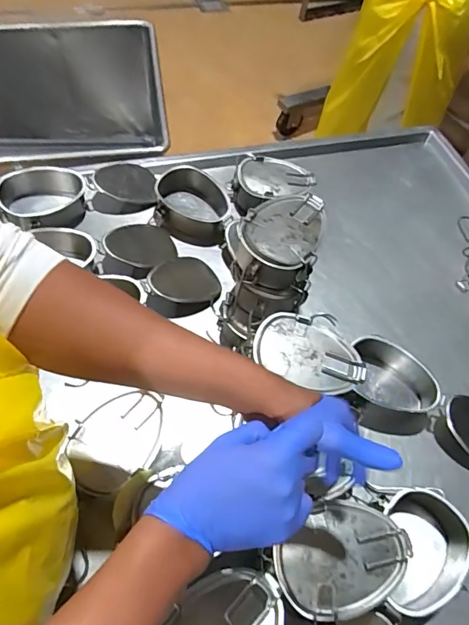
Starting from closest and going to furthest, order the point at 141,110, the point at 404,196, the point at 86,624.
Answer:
the point at 86,624 < the point at 404,196 < the point at 141,110

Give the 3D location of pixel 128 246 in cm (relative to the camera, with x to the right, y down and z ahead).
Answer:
(-20.0, -12.3, 83.0)

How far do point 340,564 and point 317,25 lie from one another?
2.66 metres

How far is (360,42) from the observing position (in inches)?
63.16

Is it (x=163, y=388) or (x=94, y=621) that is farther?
(x=163, y=388)

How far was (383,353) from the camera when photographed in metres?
0.77

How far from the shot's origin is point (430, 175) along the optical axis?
44.25 inches

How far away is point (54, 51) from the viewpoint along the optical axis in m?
1.48

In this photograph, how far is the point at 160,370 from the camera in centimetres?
39.0

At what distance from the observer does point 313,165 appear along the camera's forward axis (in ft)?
3.49

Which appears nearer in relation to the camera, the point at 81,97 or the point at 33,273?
the point at 33,273

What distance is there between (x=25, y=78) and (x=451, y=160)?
1507 millimetres

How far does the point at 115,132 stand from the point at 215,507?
5.683 feet

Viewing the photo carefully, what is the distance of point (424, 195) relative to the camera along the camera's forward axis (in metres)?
1.08

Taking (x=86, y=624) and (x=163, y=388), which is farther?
(x=163, y=388)

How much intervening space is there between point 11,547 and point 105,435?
0.34 m

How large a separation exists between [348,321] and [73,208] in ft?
1.98

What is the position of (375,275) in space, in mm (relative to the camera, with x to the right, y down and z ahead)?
(299, -80, 950)

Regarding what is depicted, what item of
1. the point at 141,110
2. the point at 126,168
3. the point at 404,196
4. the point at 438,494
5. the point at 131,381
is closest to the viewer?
the point at 131,381

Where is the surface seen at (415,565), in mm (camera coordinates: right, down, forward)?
(265, 371, 655)

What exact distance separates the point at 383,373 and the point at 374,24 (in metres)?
1.31

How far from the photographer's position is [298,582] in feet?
1.66

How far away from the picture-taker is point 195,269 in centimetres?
84.5
